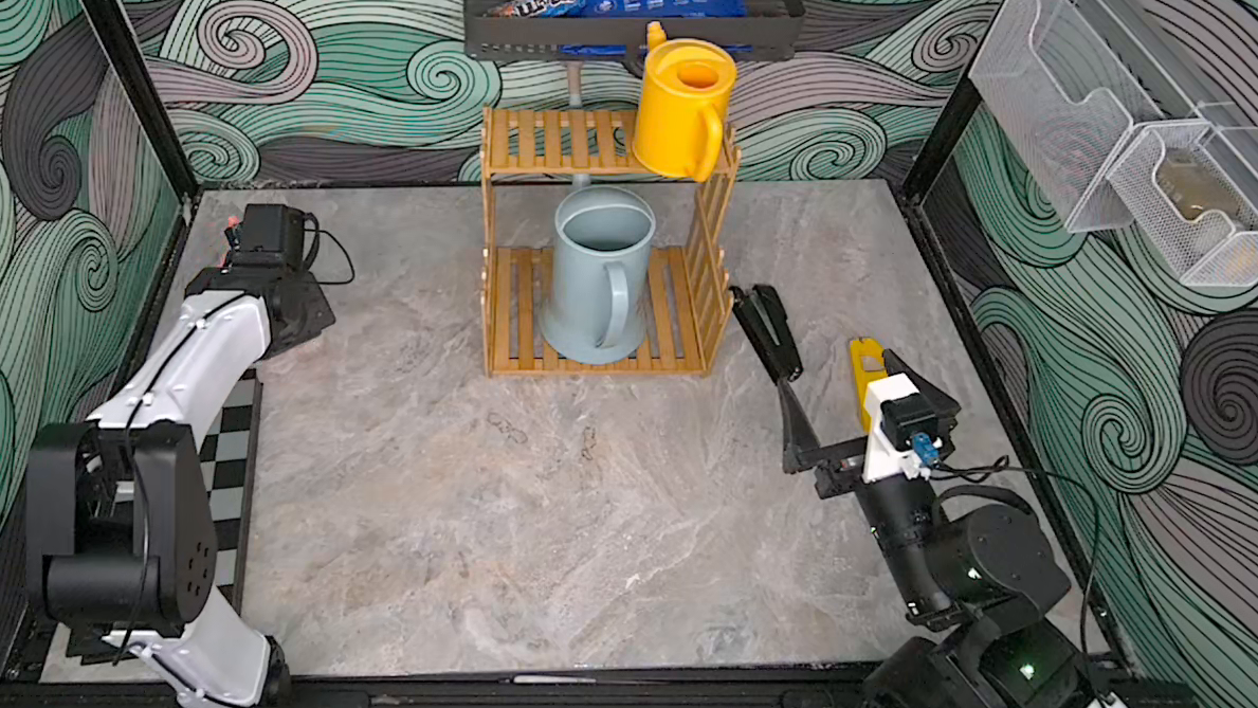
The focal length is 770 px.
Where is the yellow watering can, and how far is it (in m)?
(677, 132), 0.792 m
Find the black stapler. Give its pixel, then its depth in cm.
(763, 316), 105.4 cm
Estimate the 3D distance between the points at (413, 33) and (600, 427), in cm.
59.4
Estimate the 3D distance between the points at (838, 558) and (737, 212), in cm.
53.5
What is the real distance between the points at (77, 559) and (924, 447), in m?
0.555
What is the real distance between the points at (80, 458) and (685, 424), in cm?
70.4
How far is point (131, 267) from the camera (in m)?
1.122
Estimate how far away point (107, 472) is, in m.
0.490
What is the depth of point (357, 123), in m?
1.216
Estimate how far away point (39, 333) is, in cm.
90.7
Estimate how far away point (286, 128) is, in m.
1.180
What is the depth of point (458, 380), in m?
1.012
